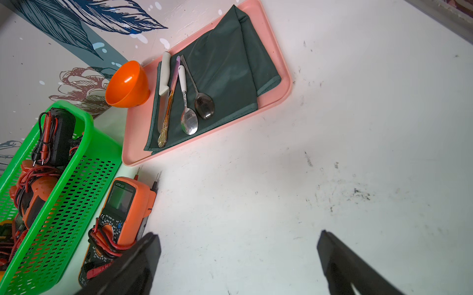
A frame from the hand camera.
Looking through the gripper camera, what's the vertical distance between the gripper's aim line and the green basket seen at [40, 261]? Roughly is fine. Tell me briefly.

Around 0.22 m down, I think.

So how far away from us is the orange multimeter seen at [127, 208] in this picture? Roughly is fine. Tell me briefly.

About 0.27 m from the camera.

The green basket sideways from the fingers: how far? Roughly is fine. Tell me briefly.

Roughly 0.36 m left.

remaining TCP advance to the green basket? Roughly is fine. Answer in a sentence.

That'd be 0.11 m.

How far must I translate sideways so my jaws align with the orange multimeter seen at [127, 208]? Roughly is fine. Tell me briefly.

Around 0.18 m left.

For the next grasp on the pink tray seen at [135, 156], shift left or shift right? Tell me briefly.

Left.

